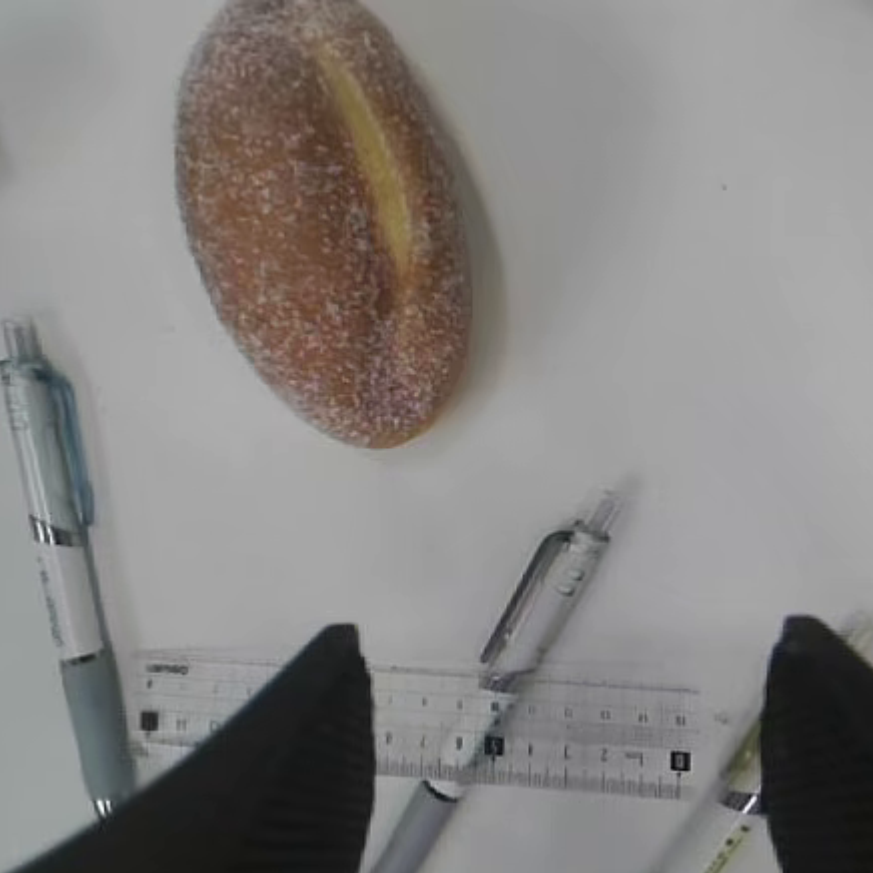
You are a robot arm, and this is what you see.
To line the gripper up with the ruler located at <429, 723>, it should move 1.4 inches left and 4.3 inches down.
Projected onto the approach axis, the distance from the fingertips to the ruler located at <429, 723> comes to 4.6 inches.
